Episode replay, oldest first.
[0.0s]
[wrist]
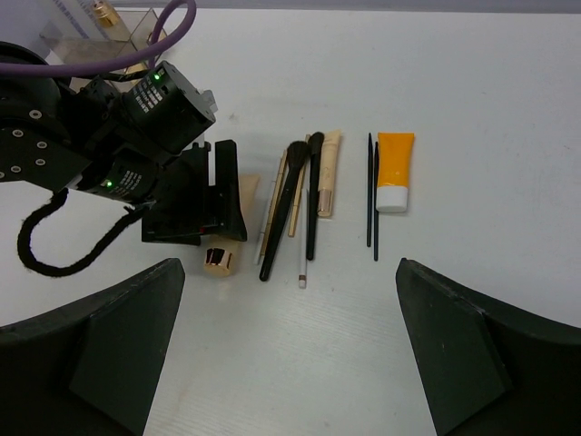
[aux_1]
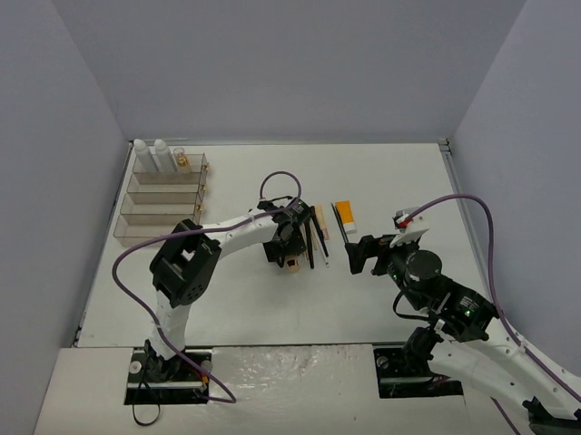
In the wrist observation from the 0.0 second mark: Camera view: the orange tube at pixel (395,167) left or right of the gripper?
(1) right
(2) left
(1)
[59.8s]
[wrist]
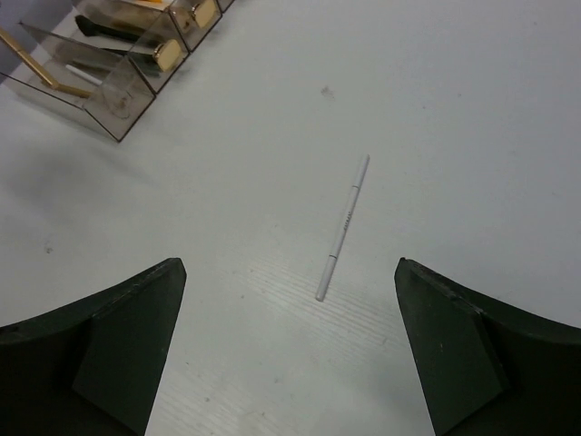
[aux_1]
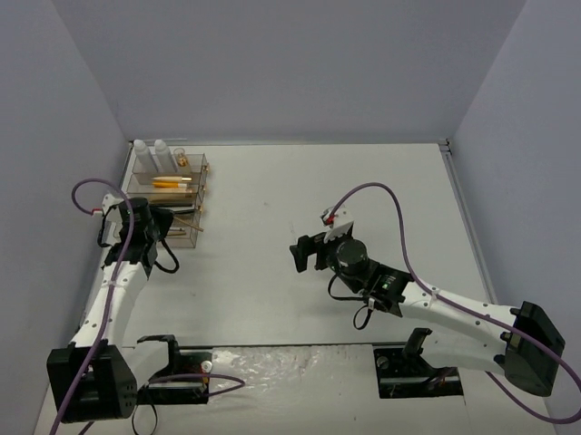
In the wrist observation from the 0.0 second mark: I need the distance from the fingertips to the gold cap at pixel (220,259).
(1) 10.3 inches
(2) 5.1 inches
(1)
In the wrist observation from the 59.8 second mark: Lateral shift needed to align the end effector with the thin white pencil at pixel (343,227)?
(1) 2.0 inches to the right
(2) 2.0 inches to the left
(1)
